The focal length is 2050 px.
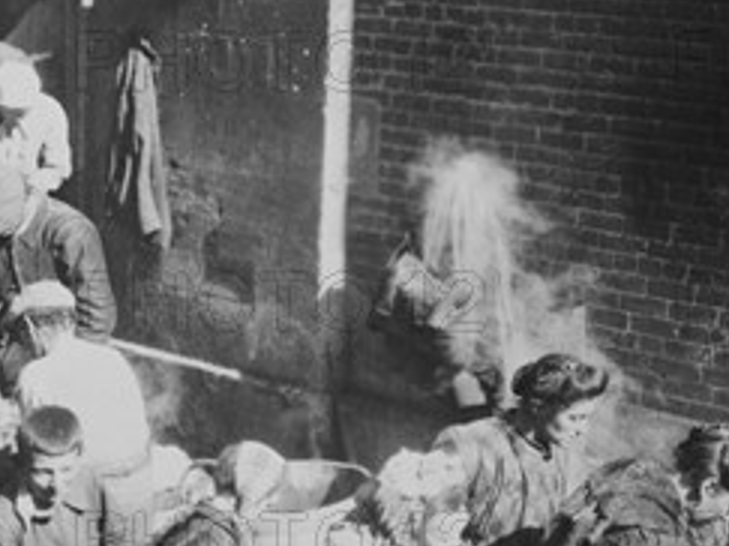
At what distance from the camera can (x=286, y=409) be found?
11.1m

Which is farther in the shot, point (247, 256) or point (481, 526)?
point (247, 256)

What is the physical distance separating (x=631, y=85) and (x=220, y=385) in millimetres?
3165

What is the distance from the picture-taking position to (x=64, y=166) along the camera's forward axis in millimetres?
10287

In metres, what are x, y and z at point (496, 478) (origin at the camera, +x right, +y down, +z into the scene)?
(0.46, 0.71, 7.09)

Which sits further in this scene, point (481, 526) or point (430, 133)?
point (430, 133)

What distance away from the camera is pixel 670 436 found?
31.1ft

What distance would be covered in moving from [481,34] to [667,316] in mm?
1786

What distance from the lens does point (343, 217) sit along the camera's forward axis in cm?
1096

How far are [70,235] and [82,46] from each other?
11.3ft

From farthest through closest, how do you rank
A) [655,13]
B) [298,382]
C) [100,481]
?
1. [298,382]
2. [655,13]
3. [100,481]

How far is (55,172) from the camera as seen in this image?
10192 mm

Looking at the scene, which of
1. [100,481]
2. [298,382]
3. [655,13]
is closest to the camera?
[100,481]

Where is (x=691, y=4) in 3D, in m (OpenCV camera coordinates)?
(1.47, -1.21, 9.27)

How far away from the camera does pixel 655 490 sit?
6.65 m

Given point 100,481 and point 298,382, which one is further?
point 298,382

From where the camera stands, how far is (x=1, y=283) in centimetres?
938

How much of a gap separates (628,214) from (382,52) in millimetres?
1801

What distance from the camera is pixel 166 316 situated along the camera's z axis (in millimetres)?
11900

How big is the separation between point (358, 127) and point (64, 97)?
8.11 feet

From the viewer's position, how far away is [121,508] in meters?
6.83

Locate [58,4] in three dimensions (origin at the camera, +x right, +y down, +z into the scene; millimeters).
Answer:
(-1871, -1640, 12610)

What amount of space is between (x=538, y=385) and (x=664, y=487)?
24.0 inches
